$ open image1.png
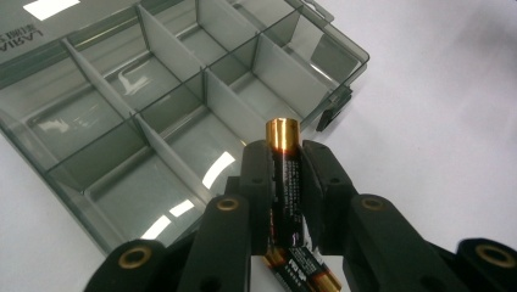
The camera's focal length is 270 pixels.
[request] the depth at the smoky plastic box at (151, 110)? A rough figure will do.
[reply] approx. 145mm
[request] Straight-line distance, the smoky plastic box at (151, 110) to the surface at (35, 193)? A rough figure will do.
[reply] approx. 85mm
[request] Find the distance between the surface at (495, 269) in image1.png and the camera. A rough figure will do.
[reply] approx. 52mm
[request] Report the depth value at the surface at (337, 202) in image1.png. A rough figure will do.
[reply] approx. 74mm
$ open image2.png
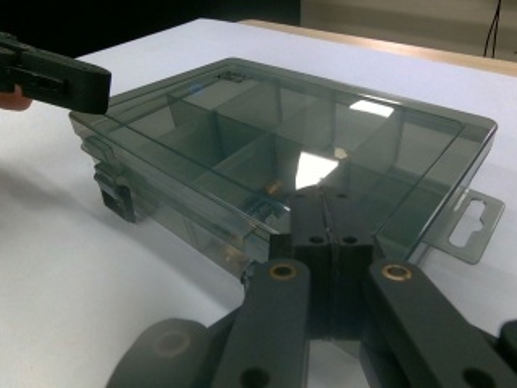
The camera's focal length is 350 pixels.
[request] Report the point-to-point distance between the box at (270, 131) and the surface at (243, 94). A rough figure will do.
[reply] approx. 51mm
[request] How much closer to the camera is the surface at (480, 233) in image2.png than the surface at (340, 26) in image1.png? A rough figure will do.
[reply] 135mm
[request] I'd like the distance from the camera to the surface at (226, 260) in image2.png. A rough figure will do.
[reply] approx. 164mm
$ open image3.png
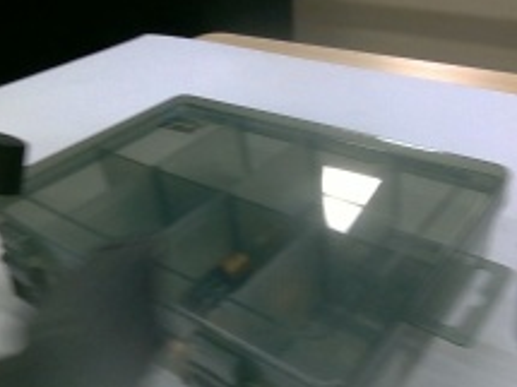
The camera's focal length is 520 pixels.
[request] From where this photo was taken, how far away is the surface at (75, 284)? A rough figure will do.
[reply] approx. 74mm
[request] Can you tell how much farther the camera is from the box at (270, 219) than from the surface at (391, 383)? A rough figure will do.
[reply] approx. 47mm
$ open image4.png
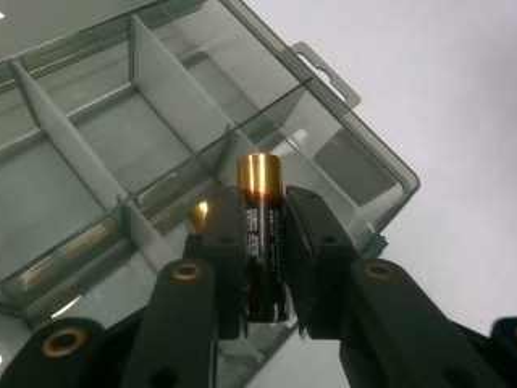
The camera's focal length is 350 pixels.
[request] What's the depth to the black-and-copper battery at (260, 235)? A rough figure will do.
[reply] approx. 92mm
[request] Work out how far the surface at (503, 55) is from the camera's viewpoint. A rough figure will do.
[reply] approx. 287mm
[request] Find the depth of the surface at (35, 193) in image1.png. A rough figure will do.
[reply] approx. 152mm
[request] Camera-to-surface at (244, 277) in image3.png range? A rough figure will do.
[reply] approx. 228mm
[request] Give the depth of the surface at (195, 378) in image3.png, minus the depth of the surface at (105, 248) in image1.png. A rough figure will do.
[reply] 47mm
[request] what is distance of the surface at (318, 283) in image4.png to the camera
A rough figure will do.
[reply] approx. 75mm
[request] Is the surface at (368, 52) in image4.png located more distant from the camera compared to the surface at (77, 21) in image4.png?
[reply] yep
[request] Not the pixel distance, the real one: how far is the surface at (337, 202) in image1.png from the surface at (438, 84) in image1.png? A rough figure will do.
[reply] approx. 244mm
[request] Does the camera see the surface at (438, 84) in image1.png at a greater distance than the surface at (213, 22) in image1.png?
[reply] yep
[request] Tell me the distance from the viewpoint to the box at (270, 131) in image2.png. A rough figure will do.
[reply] approx. 196mm
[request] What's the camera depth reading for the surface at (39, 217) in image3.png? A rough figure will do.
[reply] approx. 232mm
